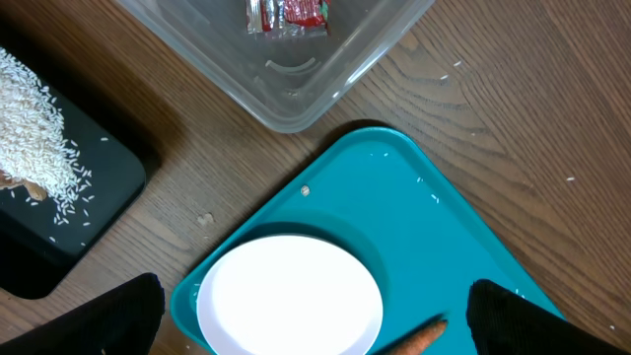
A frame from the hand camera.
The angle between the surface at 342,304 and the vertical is 85°.
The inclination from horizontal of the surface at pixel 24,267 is 75°.
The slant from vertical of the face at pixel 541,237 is 90°.
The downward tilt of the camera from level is 71°.
